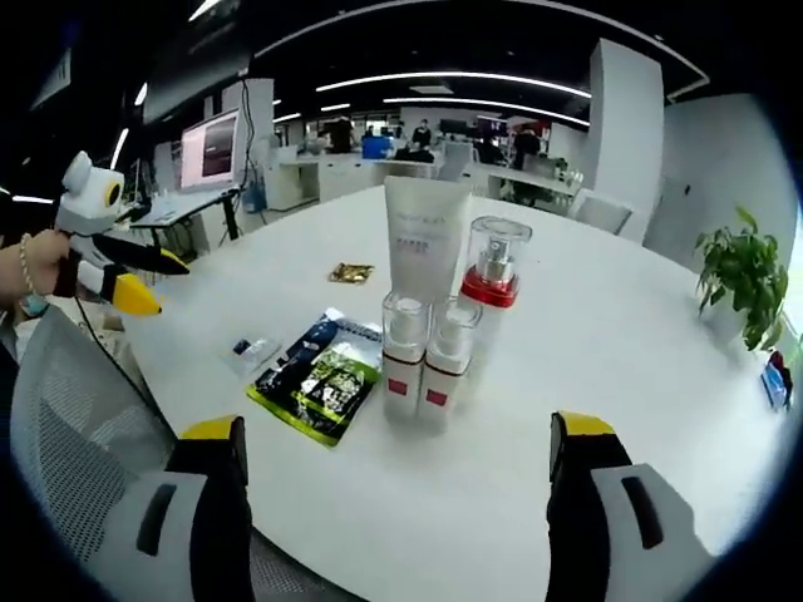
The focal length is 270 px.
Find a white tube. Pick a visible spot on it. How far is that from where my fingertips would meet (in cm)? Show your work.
Where the fingertips would meet: at (419, 411), depth ≈ 12.8 cm
White tube: at (428, 210), depth ≈ 16.9 cm
Forward = object depth - fingertip depth = 16.9 - 12.8 = 4.1 cm
Right of the fingertips ≈ 0.9 cm
Down from the fingertips ≈ -11.7 cm
Total distance = √(forward² + right² + down²) = √(4.1² + 0.9² + (-11.7)²) = 12.4 cm
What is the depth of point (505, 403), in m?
0.234
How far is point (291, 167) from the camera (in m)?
3.163
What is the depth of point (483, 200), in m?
0.997
